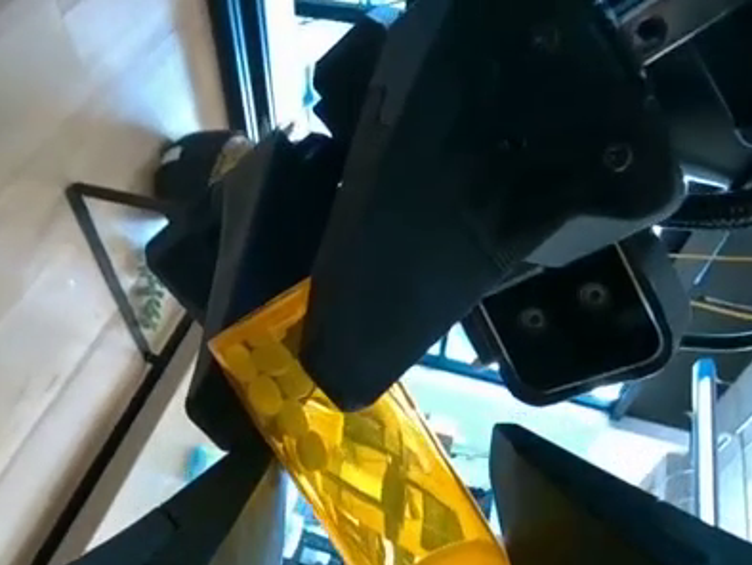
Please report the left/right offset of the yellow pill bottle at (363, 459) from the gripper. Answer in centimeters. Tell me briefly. 0.7 centimeters left, approximately.
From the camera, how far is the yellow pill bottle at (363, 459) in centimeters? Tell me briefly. It's roughly 9.8 centimeters from the lens.
